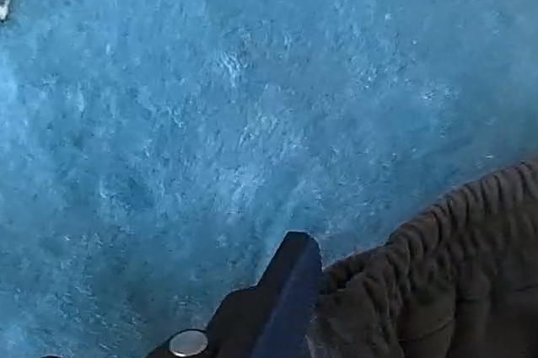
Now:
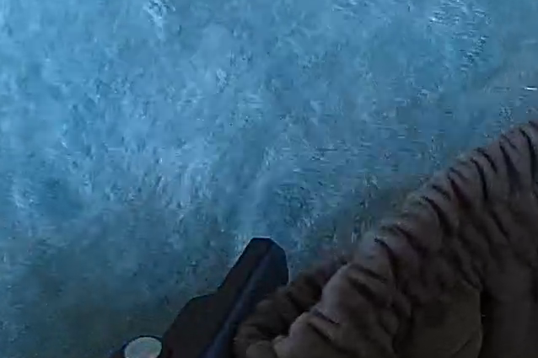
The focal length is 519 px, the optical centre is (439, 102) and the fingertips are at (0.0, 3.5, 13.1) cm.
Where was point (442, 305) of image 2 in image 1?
[429, 294]
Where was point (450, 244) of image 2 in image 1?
[440, 248]
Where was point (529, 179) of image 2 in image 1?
[497, 209]
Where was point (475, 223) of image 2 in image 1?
[457, 236]
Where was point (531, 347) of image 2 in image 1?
[488, 341]
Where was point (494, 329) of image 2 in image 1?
[463, 322]
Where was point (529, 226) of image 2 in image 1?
[492, 244]
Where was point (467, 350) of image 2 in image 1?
[444, 332]
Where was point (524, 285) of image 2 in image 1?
[485, 289]
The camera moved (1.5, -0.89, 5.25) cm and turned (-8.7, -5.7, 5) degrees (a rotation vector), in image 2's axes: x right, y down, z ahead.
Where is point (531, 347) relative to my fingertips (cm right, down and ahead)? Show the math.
Match in image 1: (488, 341)
Lens distortion: large, but it has little effect on this depth
Corrected for the turn = (488, 341) rotated by (8.7, 5.7, -5) degrees = (553, 247)
Shift in y = 247 - 347 = -100 px
Pixels from centre = 247 - 102 = 145 px
Depth = (focal length × move down - pixels from centre × move ahead) / shift = (519 × (-0.89) - 145 × 5.25) / (-100) = (-461.91 - 761.25) / (-100) = -1223.16 / (-100) = 12.2 cm
Right of the camera ≈ 2.4 cm
Down from the camera ≈ 6.3 cm
From the fingertips = (right, down, depth) - fingertips = (2.4, 6.3, 12.2) - (0.0, 3.5, 13.1) = (2.4, 2.8, -0.9) cm
Would closing now pinch that exact spot? no
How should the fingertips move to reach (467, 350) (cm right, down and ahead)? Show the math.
Match in image 1: (444, 332)
Lens distortion: large, but it has little effect on this depth
Corrected for the turn = (444, 332) rotated by (8.7, 5.7, -5) degrees = (510, 241)
Shift in y = 241 - 350 = -109 px
Pixels from centre = 241 - 102 = 139 px
Depth = (focal length × move down - pixels from centre × move ahead) / shift = (519 × (-0.89) - 139 × 5.25) / (-109) = (-461.91 - 729.75) / (-109) = -1191.66 / (-109) = 10.9 cm
Right of the camera ≈ 0.6 cm
Down from the camera ≈ 5.7 cm
From the fingertips = (right, down, depth) - fingertips = (0.6, 5.7, 10.9) - (0.0, 3.5, 13.1) = (0.6, 2.2, -2.2) cm
Would closing now pinch that exact spot? maybe
